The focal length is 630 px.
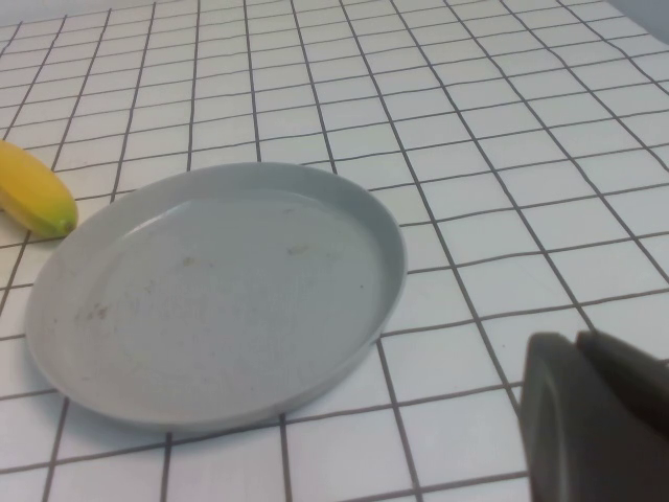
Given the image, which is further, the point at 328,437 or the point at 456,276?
the point at 456,276

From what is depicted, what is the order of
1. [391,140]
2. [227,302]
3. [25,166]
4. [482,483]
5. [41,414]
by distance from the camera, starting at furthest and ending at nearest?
[391,140]
[25,166]
[227,302]
[41,414]
[482,483]

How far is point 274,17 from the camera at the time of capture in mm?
645

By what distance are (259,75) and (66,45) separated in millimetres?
235

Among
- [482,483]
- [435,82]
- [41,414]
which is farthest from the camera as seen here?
[435,82]

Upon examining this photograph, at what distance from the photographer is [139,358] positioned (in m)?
0.311

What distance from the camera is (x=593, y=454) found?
7.5cm

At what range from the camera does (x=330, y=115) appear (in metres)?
0.482

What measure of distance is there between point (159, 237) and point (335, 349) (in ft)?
0.469

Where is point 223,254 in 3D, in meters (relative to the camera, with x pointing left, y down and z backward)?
(0.063, -0.006, -0.363)

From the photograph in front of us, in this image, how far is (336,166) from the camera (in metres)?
0.428

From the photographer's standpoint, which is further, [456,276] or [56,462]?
[456,276]

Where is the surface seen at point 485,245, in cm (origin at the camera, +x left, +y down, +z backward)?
(-8.6, -1.1, -35.5)

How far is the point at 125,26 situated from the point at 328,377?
538 millimetres

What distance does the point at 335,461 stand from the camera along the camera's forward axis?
261mm

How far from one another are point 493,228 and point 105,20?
1.725 feet

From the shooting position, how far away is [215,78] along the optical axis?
54.9cm

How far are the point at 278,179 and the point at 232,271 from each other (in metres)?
0.077

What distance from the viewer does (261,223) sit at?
0.380 meters

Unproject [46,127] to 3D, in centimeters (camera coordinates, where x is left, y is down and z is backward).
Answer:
(22.9, -11.0, -51.2)

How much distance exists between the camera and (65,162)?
18.34 inches

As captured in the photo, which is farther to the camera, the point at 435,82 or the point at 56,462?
the point at 435,82

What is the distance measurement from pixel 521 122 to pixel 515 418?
251 millimetres
